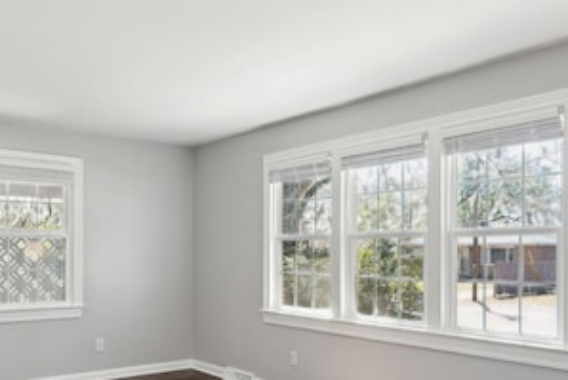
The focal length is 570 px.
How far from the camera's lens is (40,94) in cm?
446

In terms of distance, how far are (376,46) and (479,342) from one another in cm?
198

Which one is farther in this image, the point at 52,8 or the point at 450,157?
the point at 450,157

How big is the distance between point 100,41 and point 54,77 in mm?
827

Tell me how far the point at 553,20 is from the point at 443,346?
210 centimetres

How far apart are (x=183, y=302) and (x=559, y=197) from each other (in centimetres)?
421

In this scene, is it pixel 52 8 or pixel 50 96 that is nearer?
pixel 52 8

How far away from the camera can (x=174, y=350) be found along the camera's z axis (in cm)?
619

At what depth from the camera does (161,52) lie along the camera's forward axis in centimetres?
361

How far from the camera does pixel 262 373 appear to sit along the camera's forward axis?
17.5 ft

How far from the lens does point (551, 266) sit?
342cm

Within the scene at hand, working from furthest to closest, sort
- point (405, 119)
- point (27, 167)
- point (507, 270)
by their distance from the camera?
point (27, 167)
point (405, 119)
point (507, 270)

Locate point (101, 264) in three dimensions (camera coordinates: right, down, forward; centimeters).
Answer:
(-191, 79, 579)

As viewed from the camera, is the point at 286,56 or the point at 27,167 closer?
the point at 286,56

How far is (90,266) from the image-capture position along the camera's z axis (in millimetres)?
5702

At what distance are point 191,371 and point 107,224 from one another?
1.85m

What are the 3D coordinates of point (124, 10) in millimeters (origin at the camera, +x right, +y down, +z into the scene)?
(-830, -911, 3031)

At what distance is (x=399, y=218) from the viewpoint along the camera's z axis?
14.3ft

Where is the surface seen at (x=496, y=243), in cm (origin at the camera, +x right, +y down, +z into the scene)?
(138, 36, 373)

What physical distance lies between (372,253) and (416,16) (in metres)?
2.01

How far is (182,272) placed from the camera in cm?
638

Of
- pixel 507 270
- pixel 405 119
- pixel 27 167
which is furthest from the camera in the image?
pixel 27 167

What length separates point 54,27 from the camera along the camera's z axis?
3.24 metres
